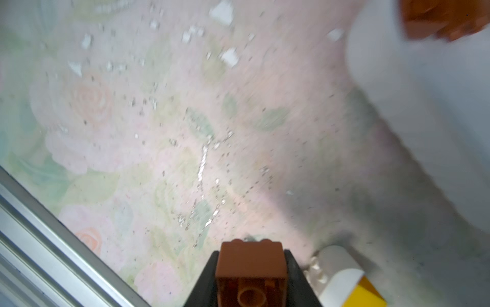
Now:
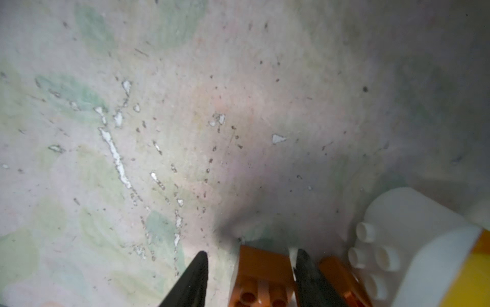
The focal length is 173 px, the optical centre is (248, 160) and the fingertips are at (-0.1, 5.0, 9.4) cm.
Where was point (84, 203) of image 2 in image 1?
[167, 177]
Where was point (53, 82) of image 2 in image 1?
[195, 113]
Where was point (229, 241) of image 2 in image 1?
[238, 237]
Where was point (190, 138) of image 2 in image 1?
[247, 171]
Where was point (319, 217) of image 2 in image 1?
[294, 245]
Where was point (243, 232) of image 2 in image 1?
[249, 235]
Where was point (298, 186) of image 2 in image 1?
[290, 222]
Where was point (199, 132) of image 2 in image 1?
[253, 171]
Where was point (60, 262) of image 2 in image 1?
[123, 205]
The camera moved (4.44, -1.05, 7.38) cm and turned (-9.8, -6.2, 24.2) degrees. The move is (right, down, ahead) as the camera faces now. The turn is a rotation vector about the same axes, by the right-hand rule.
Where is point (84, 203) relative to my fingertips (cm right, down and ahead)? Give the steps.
In image 1: (167, 177)
Lens distortion: small
Without the rotation = (167, 177) rotated by (9.8, 6.2, -24.2) degrees = (197, 174)
Disparity in x = 197 - 84 = 113 px
Pixels from centre = 197 - 248 = -51 px
Depth = (focal length * move right - pixels from centre * move ahead) / disparity = (173 * 4.44 - (-51) * 7.38) / 113 = (768.12 - (-376.38)) / 113 = 1144.5 / 113 = 10.1 cm
Right of the camera: about -9.6 cm
Down from the camera: about 2.3 cm
Offset = (right, down, depth) - fingertips = (-9.6, 2.3, 10.1) - (-0.1, 5.0, 9.4) = (-9.5, -2.7, 0.7) cm
Between the fingers? no
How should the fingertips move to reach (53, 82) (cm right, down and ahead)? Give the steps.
In image 1: (195, 113)
Lens distortion: small
Without the rotation = (195, 113) rotated by (9.8, 6.2, -24.2) degrees = (191, 106)
Disparity in x = 191 - 53 = 138 px
Pixels from centre = 191 - 248 = -57 px
Depth = (focal length * move right - pixels from centre * move ahead) / disparity = (173 * 4.44 - (-57) * 7.38) / 138 = (768.12 - (-420.66)) / 138 = 1188.78 / 138 = 8.6 cm
Right of the camera: about -9.7 cm
Down from the camera: about -3.7 cm
Offset = (right, down, depth) - fingertips = (-9.7, -3.7, 8.6) - (-0.1, 5.0, 9.4) = (-9.6, -8.7, -0.8) cm
Between the fingers? no
